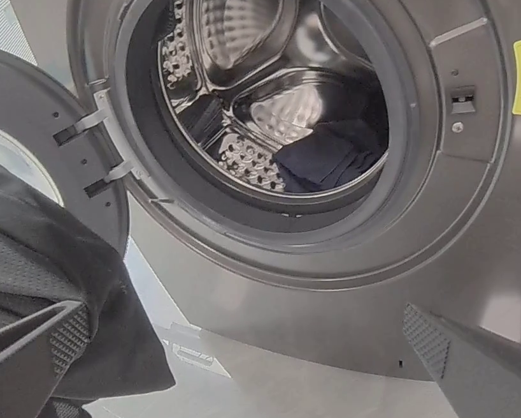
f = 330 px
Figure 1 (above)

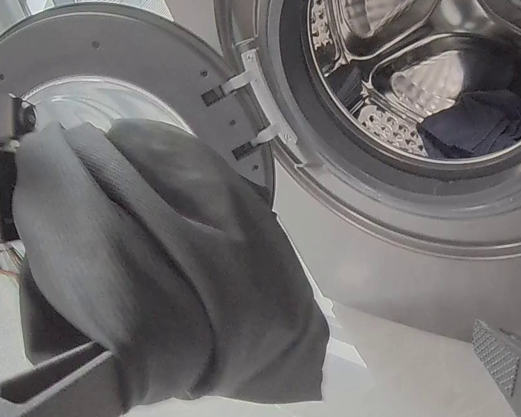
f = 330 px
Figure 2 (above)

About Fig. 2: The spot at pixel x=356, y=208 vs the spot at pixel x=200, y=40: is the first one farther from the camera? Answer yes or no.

Yes

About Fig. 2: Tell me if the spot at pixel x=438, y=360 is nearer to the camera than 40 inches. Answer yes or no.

Yes

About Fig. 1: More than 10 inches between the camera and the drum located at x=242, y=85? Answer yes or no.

Yes

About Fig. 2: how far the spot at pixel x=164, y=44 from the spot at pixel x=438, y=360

~23.6 inches

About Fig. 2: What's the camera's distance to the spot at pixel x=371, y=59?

22.2 inches or so.

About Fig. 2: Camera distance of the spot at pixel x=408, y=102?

22.6 inches.

